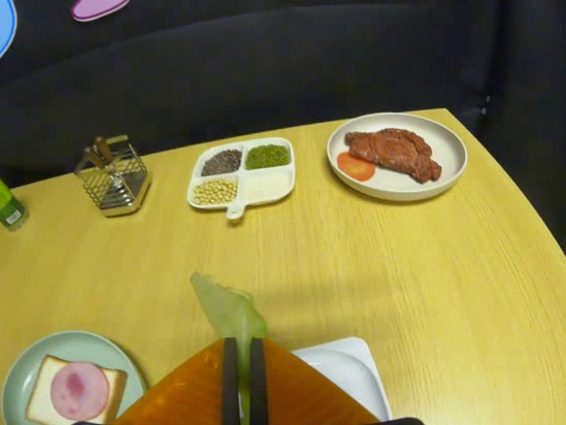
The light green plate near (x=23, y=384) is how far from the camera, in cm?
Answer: About 25.4 cm
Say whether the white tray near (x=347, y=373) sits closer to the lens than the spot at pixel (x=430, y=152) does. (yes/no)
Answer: Yes
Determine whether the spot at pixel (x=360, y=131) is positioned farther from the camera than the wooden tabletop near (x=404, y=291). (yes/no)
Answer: Yes
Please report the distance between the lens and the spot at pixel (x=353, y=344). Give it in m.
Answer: About 0.280 m
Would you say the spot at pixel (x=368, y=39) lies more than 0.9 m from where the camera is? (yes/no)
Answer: No
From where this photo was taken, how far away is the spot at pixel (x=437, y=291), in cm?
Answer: About 32.0 cm
